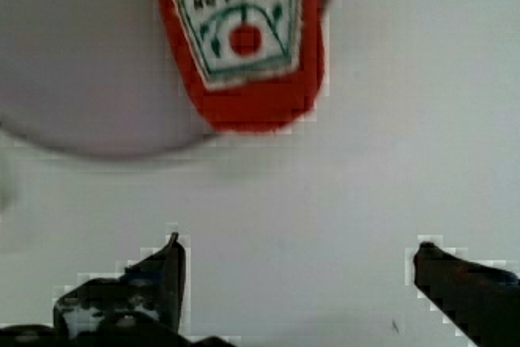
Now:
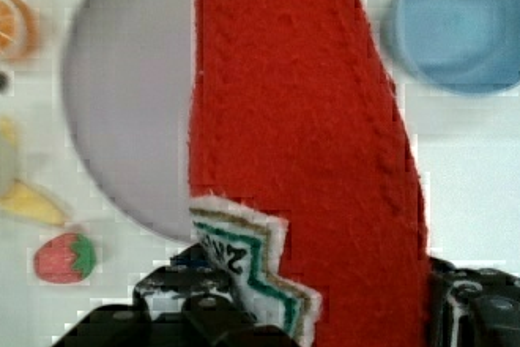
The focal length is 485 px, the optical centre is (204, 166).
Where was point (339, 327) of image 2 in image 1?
moved
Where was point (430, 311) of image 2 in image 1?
on the gripper
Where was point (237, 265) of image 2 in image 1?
moved
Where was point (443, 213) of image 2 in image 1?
out of view
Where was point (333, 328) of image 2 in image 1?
moved
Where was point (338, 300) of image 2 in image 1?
moved
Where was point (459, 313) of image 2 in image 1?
on the gripper
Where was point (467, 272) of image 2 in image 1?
on the gripper
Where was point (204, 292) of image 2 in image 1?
on the gripper
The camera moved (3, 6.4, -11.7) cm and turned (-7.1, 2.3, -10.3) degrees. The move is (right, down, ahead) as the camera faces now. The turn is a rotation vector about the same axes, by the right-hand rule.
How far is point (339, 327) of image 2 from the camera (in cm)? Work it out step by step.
In image 1: it moved, so can't triangulate
Estimated depth ≈ 12.6 cm
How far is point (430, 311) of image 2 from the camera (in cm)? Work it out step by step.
In image 1: it moves with the camera, so can't triangulate
Estimated depth ≈ 12.5 cm
